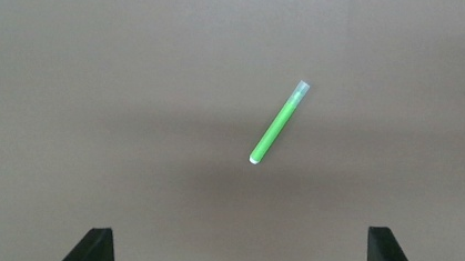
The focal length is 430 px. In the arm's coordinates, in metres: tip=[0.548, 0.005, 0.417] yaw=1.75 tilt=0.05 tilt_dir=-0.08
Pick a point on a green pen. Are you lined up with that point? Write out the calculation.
Green pen: at (281, 119)
Where the gripper would land: (265, 77)
Gap right in the picture: about 0.020 m
Gap up in the picture: about -0.056 m
Picture right, in the arm's axes = (cos(yaw), sin(yaw)) = (cos(1.75), sin(1.75)) = (-0.178, 0.984)
Picture up, in the arm's axes = (-sin(yaw), cos(yaw)) = (-0.984, -0.178)
Move = gap right * picture right + gap up * picture up = 0.020 * (-0.178, 0.984) + (-0.056) * (-0.984, -0.178) = (0.052, 0.030) m
New position = tip + move = (0.548, 0.005) + (0.052, 0.030) = (0.600, 0.035) m
Distance to move = sqrt(0.052^2 + 0.030^2) = 0.060 m
Lined up (within 0.02 m)? 0.060 >= 0.02, so no
